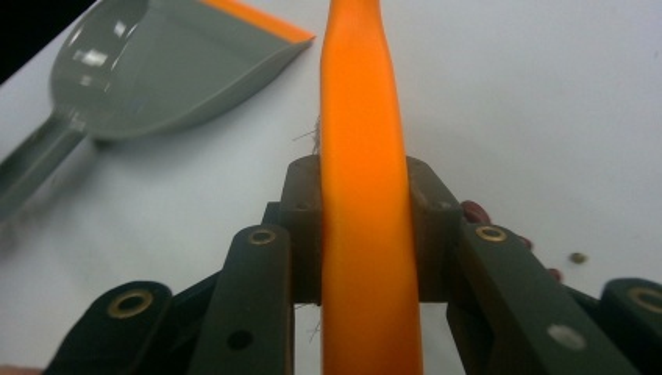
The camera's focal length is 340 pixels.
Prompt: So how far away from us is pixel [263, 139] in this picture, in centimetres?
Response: Maybe 22.0 centimetres.

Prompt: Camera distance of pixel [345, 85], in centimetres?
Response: That's 8.4 centimetres.

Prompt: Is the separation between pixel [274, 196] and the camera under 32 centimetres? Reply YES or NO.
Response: YES

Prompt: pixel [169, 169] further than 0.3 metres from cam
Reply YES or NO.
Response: NO

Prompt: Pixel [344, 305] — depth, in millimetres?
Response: It's roughly 75 millimetres from the lens.

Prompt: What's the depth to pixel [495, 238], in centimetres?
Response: The camera is 7.1 centimetres from pixel [495, 238].

